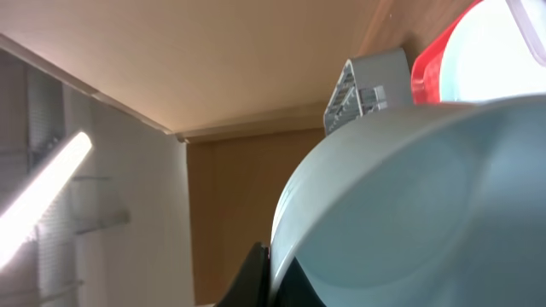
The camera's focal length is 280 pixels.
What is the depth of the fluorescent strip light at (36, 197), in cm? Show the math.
Actual size ≈ 18.2 cm
Endpoints: (24, 188), (48, 206)
Size in the image = √((48 − 24)² + (206 − 188)²) = 30 px
Depth = focal length × actual size ÷ size in the image = 280 × 18.2 ÷ 30 = 169.9 cm
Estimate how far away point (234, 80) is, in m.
0.851
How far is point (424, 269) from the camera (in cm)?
13.4
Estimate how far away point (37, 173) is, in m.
1.756
